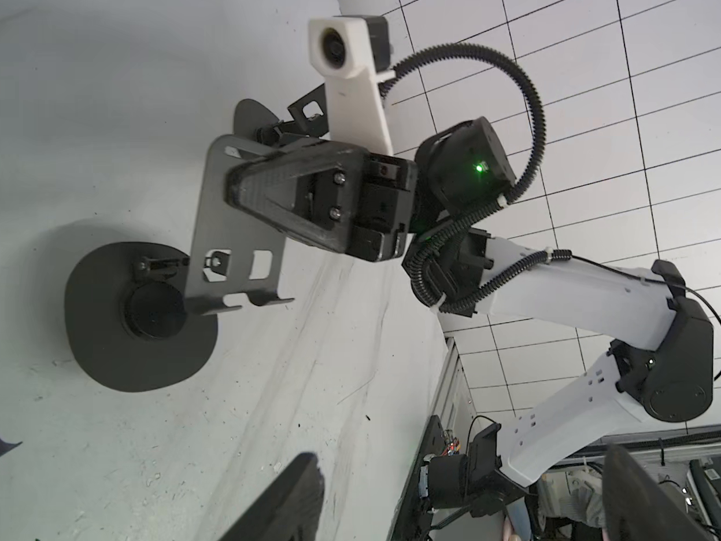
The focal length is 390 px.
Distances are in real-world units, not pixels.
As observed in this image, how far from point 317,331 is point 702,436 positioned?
2.454 ft

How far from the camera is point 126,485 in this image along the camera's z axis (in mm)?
265

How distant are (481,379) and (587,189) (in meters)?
0.427

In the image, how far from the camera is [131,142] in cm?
30.4

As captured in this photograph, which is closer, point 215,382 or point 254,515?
point 254,515

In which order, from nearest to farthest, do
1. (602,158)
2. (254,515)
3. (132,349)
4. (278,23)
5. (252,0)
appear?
(254,515) → (132,349) → (252,0) → (278,23) → (602,158)

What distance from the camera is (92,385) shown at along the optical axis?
0.260 m

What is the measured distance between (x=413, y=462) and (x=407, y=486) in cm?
3.4

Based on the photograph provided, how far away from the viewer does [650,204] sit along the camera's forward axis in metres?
0.573

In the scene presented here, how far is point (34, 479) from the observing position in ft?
0.766

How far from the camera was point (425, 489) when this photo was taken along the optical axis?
545 millimetres

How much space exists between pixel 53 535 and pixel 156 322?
105 millimetres

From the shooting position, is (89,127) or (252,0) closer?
(89,127)

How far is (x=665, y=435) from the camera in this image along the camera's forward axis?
66.3 cm

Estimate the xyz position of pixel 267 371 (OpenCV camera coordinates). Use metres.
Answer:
(-0.075, 0.081, 0.371)

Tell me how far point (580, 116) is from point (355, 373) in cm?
51.8

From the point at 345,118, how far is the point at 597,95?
514 millimetres

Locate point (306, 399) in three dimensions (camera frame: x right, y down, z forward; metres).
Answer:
(-0.047, 0.116, 0.406)

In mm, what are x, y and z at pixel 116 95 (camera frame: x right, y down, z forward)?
(-160, -113, 301)

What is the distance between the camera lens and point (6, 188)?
0.243 meters

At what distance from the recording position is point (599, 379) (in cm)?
39.8

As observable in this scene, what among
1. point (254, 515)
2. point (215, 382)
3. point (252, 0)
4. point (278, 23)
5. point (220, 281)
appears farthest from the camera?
point (278, 23)

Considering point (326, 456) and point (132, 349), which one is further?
point (326, 456)
